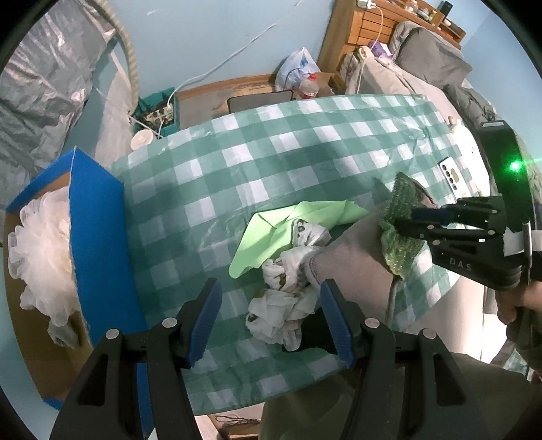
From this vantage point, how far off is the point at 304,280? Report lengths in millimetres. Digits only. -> 200
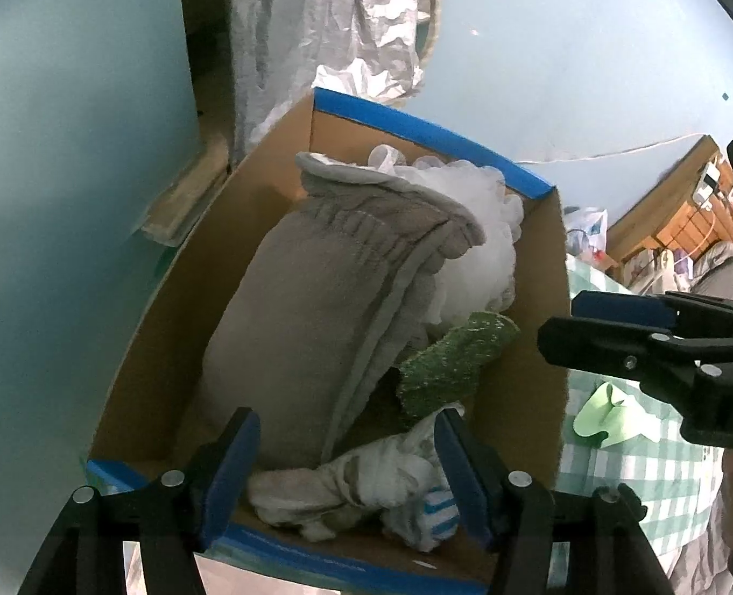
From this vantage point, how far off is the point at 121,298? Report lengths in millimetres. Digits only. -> 235
